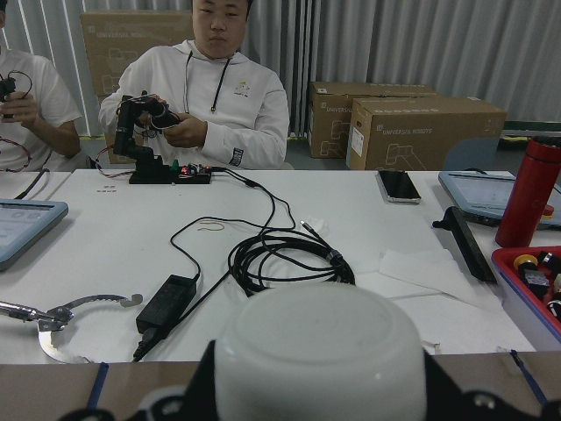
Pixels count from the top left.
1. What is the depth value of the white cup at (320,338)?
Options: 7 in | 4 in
4 in
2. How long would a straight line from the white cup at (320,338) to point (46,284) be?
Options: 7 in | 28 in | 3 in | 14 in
28 in
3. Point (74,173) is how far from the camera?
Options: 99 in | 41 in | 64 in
41 in
